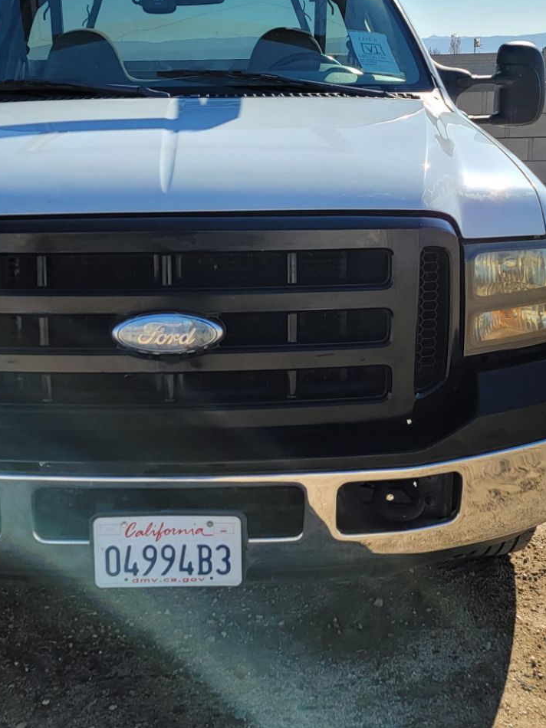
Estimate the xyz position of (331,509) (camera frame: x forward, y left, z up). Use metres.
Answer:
(2.32, -0.13, -0.33)

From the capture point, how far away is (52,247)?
7.27ft

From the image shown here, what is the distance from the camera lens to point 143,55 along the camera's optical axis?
3.57 metres

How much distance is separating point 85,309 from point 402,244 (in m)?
0.76

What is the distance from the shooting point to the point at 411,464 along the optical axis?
91.0 inches

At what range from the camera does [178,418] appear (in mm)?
2292

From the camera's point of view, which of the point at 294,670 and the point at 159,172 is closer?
the point at 159,172

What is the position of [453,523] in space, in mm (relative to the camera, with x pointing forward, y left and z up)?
(2413, -429, -377)

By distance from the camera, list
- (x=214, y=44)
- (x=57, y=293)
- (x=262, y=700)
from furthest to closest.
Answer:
(x=214, y=44), (x=262, y=700), (x=57, y=293)

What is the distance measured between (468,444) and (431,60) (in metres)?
1.80

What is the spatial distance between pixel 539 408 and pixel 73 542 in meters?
1.16

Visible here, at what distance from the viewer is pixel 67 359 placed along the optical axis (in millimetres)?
2287

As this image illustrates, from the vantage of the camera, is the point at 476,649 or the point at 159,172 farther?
the point at 476,649

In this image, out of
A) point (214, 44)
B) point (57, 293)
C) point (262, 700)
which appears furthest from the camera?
point (214, 44)

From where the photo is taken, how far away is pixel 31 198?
226 centimetres

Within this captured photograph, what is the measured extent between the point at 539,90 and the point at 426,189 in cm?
170

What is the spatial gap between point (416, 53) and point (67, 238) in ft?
6.28

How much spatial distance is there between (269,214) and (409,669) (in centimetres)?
144

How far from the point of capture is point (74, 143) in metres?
2.53

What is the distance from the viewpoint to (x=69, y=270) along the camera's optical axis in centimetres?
227

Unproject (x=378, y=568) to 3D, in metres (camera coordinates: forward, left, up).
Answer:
(2.43, -0.25, -0.49)

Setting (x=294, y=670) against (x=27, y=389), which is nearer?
(x=27, y=389)

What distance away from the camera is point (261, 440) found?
7.54 feet
